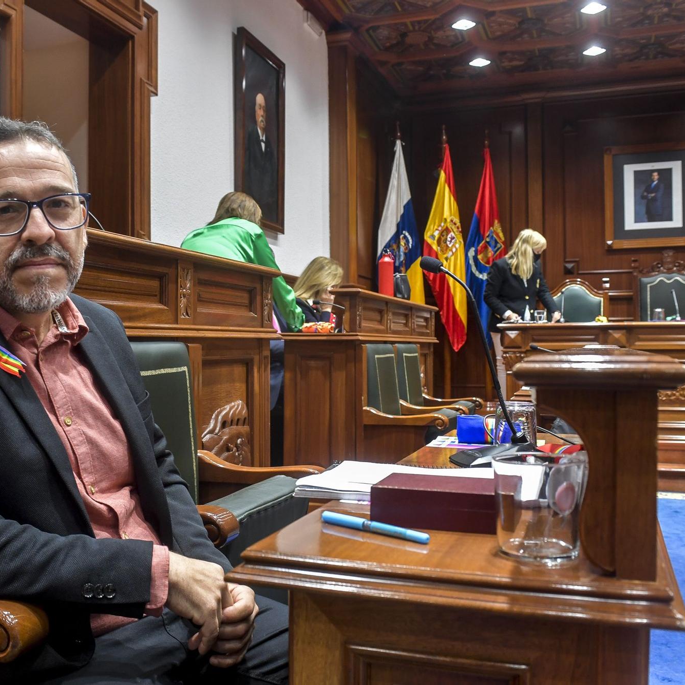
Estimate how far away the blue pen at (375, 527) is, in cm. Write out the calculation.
Edges: (321, 515), (429, 539)
Real span parallel to the image plane ~ 13.3 cm
Apparent span = sqrt((429 - 321)**2 + (539 - 515)**2) = 111 px
Focal length ~ 740 px
Distance = focal length * real span / apparent span = 740 * 13.3 / 111 = 88.7 cm
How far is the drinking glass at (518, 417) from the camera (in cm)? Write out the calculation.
Edges: (494, 422), (536, 422)
Real span parallel to the image plane ~ 8.6 cm
Apparent span = 536 - 494 = 42 px
Distance = focal length * real span / apparent span = 740 * 8.6 / 42 = 151.5 cm
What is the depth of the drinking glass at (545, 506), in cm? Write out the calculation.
Edges: (539, 452), (539, 561)
Real span parallel to the image plane ~ 11.5 cm
Apparent span = 561 - 452 = 109 px
Distance = focal length * real span / apparent span = 740 * 11.5 / 109 = 78.1 cm
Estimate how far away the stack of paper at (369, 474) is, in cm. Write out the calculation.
Edges: (294, 495), (492, 470)
Real span parallel to the image plane ~ 31.7 cm
Apparent span = sqrt((492 - 294)**2 + (495 - 470)**2) = 200 px
Distance = focal length * real span / apparent span = 740 * 31.7 / 200 = 117.3 cm
